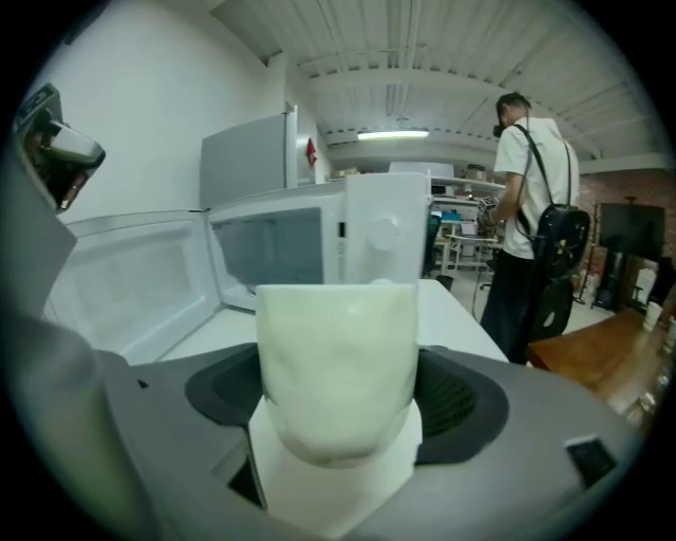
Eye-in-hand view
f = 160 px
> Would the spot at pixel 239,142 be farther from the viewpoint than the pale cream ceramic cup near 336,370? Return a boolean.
true
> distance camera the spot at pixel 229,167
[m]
0.596 metres from the camera.
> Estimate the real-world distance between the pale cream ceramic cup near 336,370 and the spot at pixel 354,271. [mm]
I get 157 millimetres.
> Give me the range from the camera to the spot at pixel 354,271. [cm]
Roughly 20.8 centimetres.
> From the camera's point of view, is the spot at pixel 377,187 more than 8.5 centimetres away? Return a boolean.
true
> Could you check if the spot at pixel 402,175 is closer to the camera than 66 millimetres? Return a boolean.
false
